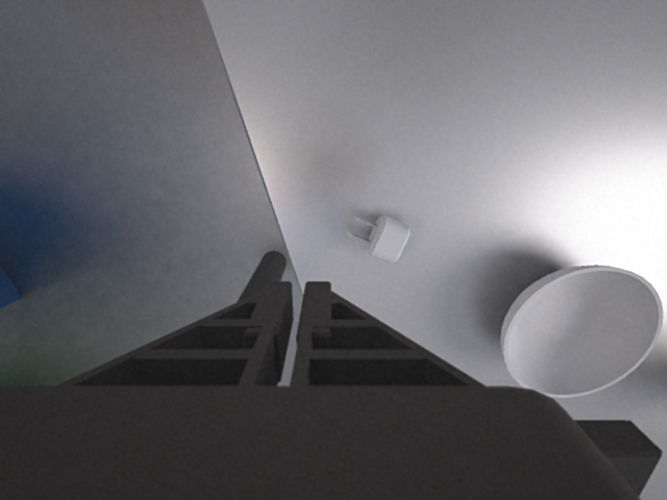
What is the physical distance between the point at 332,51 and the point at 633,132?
21.2 centimetres

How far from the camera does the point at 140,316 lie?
1.180 metres

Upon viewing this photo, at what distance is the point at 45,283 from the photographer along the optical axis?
113.0cm

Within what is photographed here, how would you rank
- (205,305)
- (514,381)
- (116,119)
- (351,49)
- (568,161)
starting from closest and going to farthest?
1. (351,49)
2. (568,161)
3. (514,381)
4. (116,119)
5. (205,305)

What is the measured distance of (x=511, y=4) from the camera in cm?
18.6

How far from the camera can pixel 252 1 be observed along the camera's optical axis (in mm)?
184

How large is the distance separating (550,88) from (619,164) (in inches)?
3.06

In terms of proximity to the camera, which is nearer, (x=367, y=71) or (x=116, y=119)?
(x=367, y=71)

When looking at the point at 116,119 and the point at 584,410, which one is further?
the point at 116,119

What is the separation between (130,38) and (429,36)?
3.430 feet

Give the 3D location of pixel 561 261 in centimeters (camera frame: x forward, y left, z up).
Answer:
(24.3, -18.1, -1.0)

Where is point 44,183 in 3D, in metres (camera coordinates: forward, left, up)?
(1.008, 0.951, 0.218)

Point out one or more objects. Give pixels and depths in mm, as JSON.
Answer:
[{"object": "bowl", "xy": [581, 329], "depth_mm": 260}, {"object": "plug", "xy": [385, 239], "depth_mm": 213}]

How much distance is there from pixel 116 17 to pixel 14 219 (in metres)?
0.754

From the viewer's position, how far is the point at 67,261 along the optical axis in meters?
1.102

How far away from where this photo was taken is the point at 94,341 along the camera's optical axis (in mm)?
1216

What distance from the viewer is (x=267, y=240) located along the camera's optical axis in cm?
108.0

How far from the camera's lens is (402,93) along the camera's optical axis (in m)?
0.202
